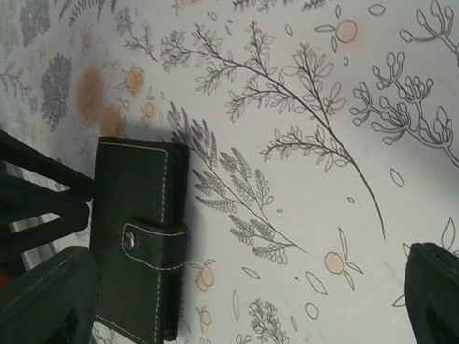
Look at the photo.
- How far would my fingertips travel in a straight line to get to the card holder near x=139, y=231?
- 13 cm.
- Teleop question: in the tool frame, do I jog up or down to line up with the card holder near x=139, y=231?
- Down.
